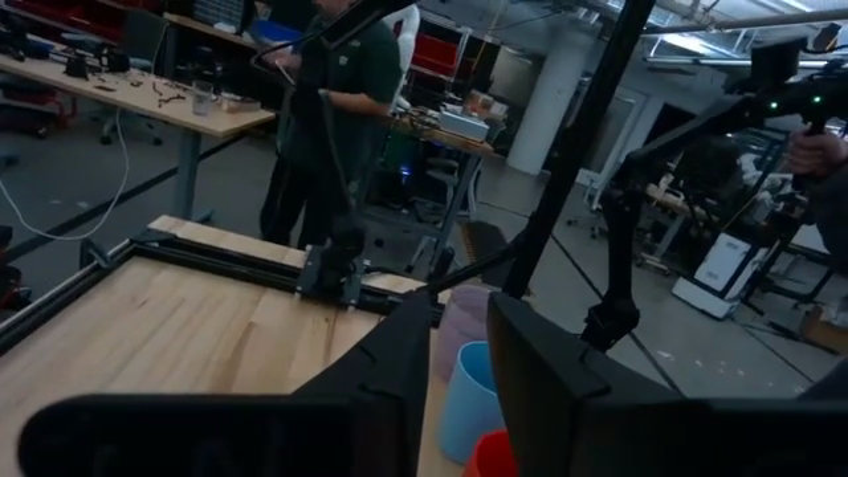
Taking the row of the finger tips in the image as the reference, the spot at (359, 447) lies below it.
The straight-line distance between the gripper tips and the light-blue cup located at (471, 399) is 29.9 cm.
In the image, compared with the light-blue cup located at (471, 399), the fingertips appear higher.
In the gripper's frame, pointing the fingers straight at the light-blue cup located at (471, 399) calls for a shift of 2.8 cm right and 20.6 cm down.
